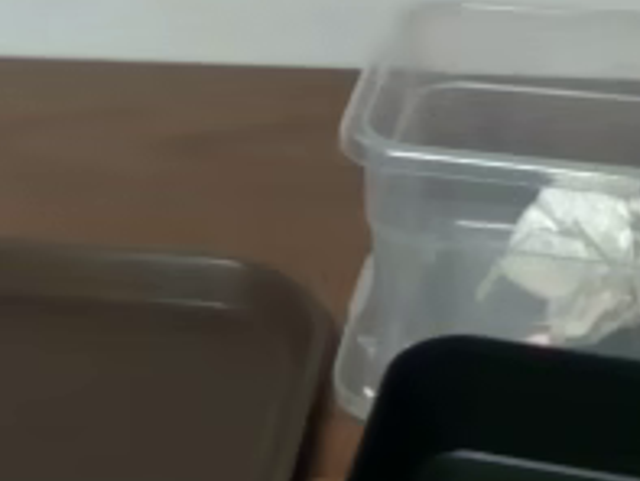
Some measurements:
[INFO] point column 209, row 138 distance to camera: 550 mm.
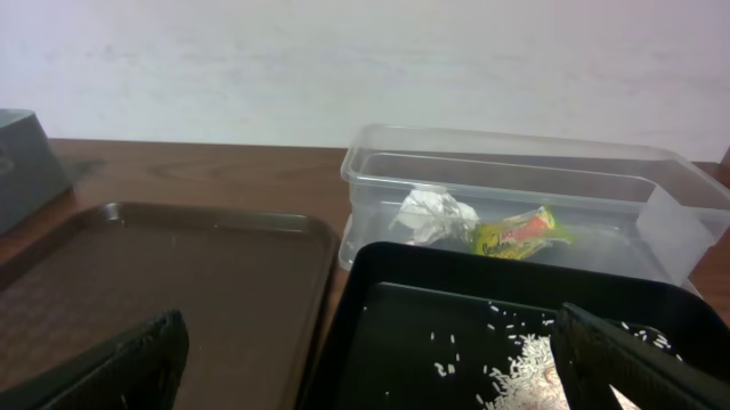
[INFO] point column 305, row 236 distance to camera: 406 mm.
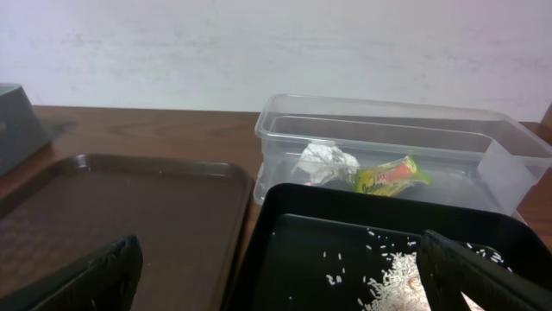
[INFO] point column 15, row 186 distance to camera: 387 mm.
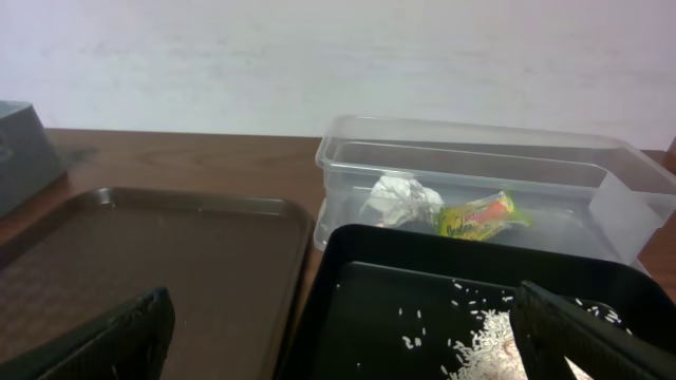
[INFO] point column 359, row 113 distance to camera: 598 mm.
